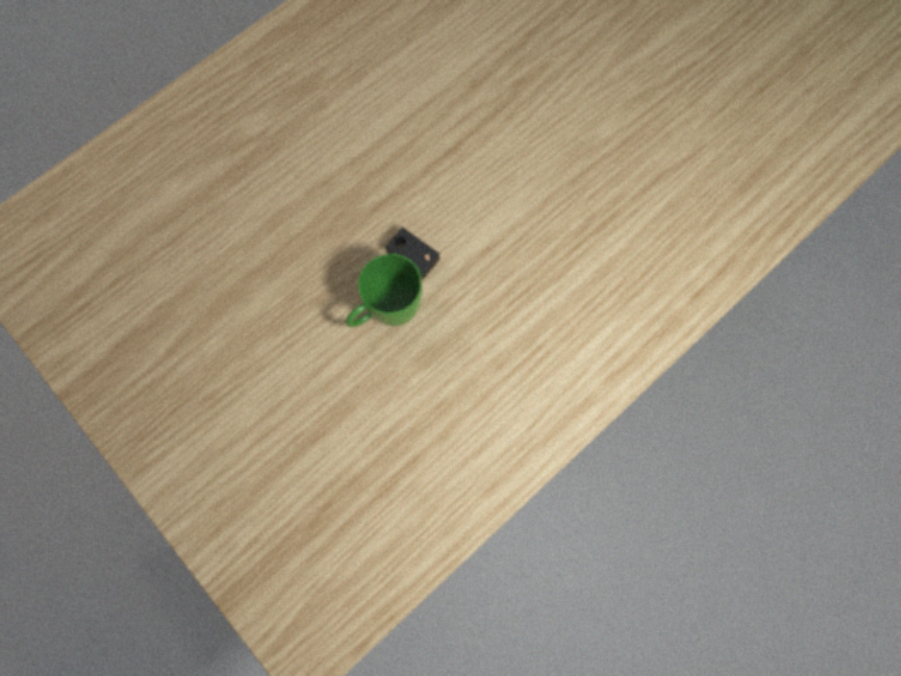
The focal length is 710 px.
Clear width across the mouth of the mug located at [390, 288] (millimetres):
84
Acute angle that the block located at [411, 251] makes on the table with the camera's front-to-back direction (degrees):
52
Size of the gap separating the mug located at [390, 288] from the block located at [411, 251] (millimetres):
13
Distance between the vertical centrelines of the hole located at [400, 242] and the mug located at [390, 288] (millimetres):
86
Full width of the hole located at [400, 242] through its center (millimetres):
18
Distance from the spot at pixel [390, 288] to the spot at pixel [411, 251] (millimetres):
63
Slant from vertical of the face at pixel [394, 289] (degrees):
90
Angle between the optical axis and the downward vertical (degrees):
16
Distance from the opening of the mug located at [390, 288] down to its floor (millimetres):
79
